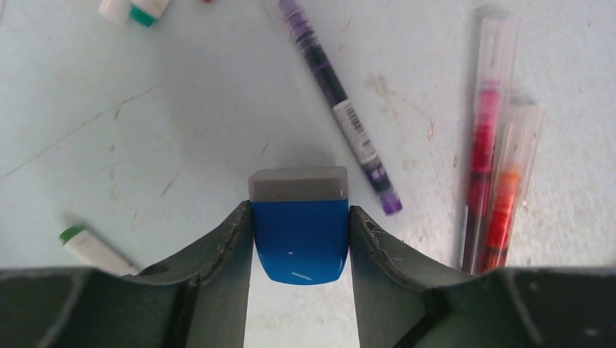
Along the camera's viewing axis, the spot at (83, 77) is 16.5 cm out.
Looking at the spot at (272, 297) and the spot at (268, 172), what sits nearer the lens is the spot at (268, 172).
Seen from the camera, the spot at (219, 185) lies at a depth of 16.7 cm.
